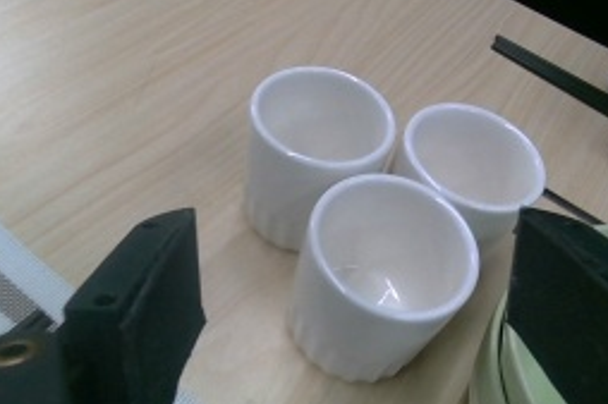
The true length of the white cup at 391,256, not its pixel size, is 8.4 cm.
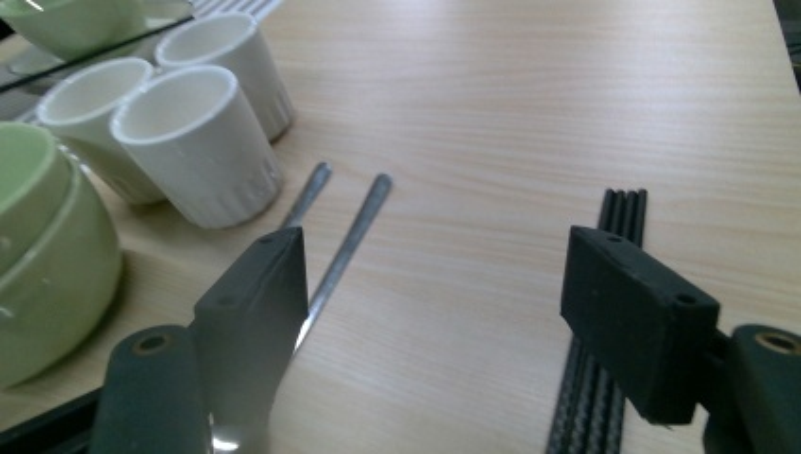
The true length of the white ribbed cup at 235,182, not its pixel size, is 8.7 cm.
